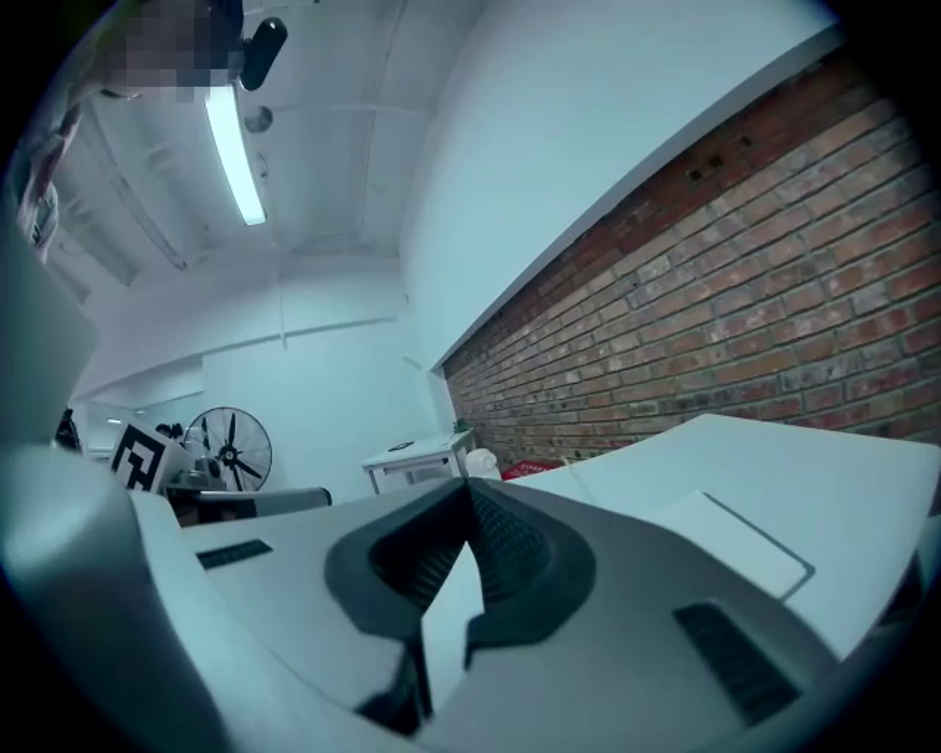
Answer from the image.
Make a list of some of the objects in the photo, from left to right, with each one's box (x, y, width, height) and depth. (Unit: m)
1. white side table: [362, 429, 113, 65]; 1.368 m
2. red object: [501, 460, 62, 21]; 1.164 m

